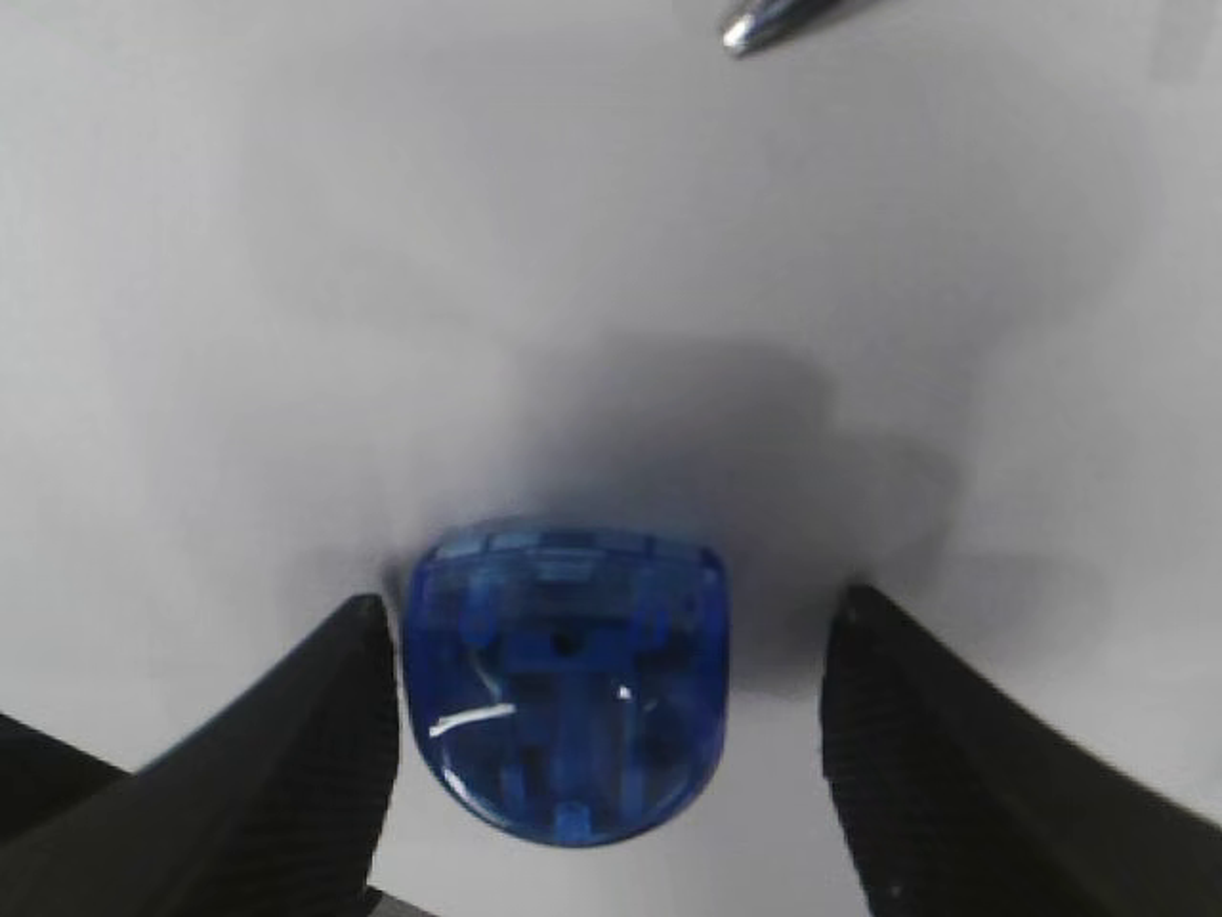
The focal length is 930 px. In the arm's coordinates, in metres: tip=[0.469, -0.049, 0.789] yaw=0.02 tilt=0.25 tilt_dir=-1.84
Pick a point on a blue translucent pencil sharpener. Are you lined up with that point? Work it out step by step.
Blue translucent pencil sharpener: at (566, 650)
Where the gripper would land: (605, 619)
Offset right in the picture ≈ -0.004 m
Offset up in the picture ≈ 0.010 m, ignoring height (the point only appears below the landing spot because of the viewpoint)
Picture right, in the arm's axes = (cos(yaw), sin(yaw)) = (cos(0.02), sin(0.02)) = (1.000, 0.020)
Picture up, in the arm's axes = (-sin(yaw), cos(yaw)) = (-0.020, 1.000)
Move = offset right × picture right + offset up × picture up = -0.004 × (1.000, 0.020) + 0.010 × (-0.020, 1.000) = (-0.004, 0.010) m
Target = tip + move = (0.469, -0.049) + (-0.004, 0.010) = (0.465, -0.039) m
Length of the move = √((-0.004)² + 0.010²) = 0.011 m
Lined up (within 0.02 m)? 0.011 < 0.02, so yes
